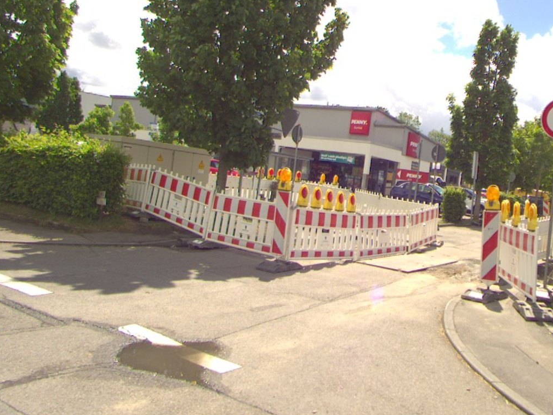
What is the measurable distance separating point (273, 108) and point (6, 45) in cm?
836

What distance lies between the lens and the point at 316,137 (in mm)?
44717

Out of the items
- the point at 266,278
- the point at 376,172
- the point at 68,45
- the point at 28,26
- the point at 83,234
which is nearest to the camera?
the point at 266,278

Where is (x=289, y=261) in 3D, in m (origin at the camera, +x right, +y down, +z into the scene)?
(0.25, 0.88, 9.35)

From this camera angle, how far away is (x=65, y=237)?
10765 mm

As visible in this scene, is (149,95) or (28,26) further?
(28,26)

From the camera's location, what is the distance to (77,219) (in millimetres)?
11593

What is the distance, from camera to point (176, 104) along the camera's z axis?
40.9ft

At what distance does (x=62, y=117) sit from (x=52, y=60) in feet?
190

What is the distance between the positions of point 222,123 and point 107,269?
489 centimetres

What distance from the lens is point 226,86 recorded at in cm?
1217

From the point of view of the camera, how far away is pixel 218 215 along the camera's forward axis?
42.9 ft

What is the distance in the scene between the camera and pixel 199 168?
16.0 metres

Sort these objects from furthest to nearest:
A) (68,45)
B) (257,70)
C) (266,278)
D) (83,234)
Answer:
(68,45) > (257,70) > (83,234) > (266,278)

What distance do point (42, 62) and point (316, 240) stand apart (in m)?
7.91

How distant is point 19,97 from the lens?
15772 millimetres

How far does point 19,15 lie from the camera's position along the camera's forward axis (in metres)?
14.4

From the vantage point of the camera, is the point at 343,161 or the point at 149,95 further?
the point at 343,161

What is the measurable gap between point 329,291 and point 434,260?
446cm

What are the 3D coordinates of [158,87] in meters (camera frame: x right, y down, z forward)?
(-2.45, -2.47, 12.12)

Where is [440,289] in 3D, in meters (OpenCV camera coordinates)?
(2.70, 1.31, 8.59)

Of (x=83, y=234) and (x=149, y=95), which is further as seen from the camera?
(x=149, y=95)

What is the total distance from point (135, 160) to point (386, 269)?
7516mm
